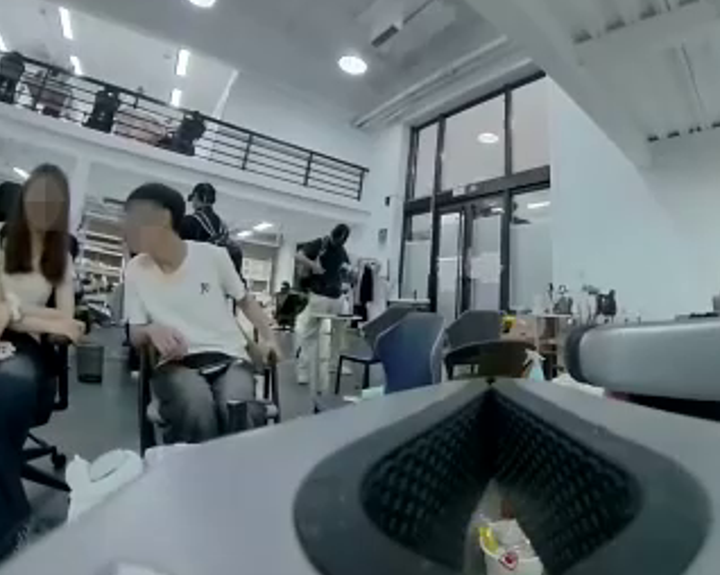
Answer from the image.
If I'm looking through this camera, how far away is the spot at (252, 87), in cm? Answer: 600.9 centimeters
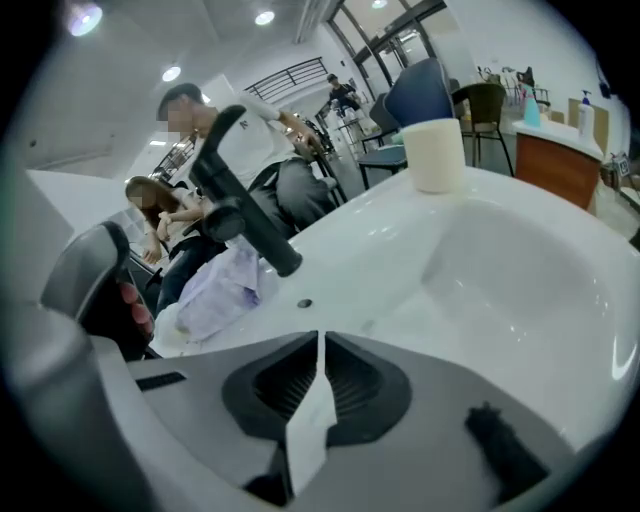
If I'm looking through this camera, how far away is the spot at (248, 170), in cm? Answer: 63.5 centimeters
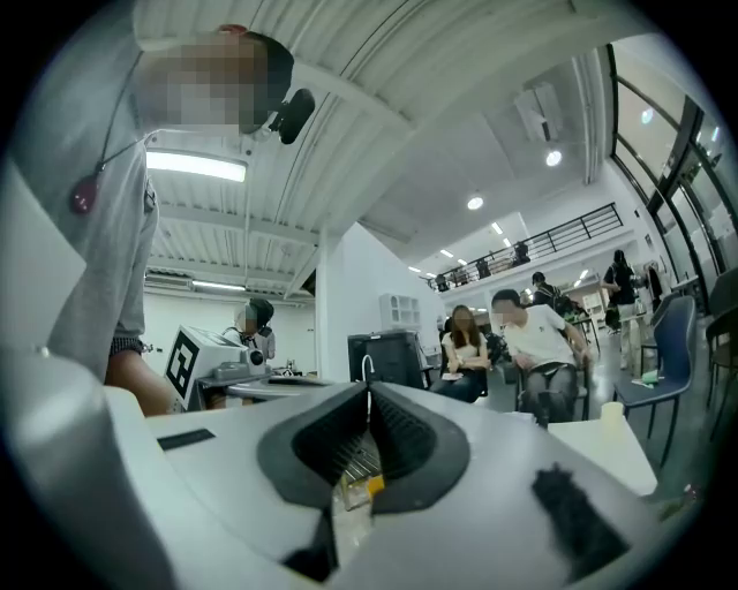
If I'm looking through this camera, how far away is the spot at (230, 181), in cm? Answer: 130.3 centimeters
